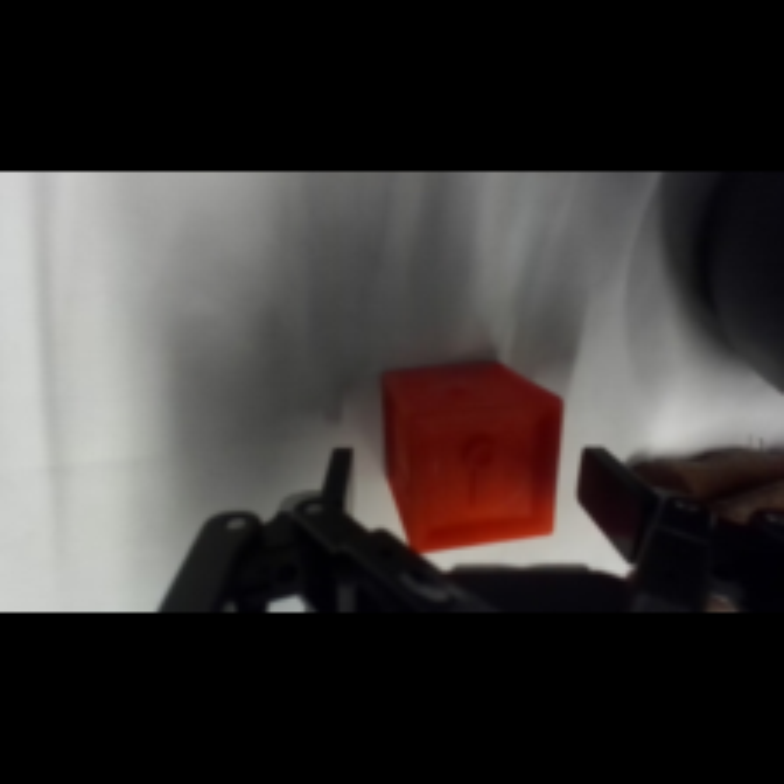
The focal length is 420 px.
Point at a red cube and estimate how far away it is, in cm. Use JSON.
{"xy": [470, 449], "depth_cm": 14.2}
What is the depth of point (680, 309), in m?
0.19
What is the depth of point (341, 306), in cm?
17.1
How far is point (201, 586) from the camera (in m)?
0.08
